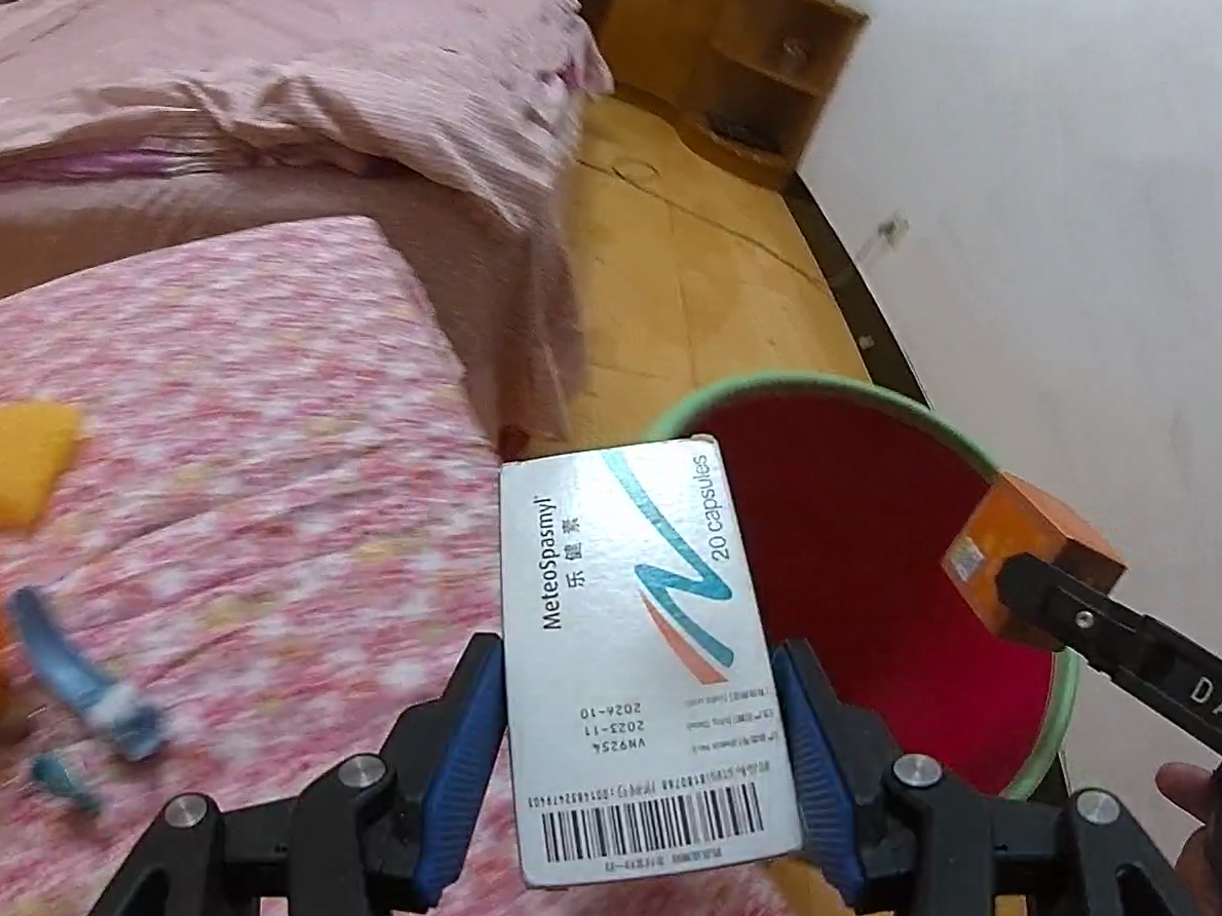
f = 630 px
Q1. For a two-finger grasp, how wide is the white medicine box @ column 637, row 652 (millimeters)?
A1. 47 mm.

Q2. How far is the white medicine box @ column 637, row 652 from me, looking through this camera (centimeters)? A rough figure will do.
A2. 11 cm.

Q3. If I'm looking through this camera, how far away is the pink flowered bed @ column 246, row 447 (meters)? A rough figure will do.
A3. 0.22 m.

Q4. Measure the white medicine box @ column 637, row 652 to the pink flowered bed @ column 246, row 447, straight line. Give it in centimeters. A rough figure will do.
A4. 20 cm.

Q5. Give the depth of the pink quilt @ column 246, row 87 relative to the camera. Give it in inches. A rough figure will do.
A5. 20 in.

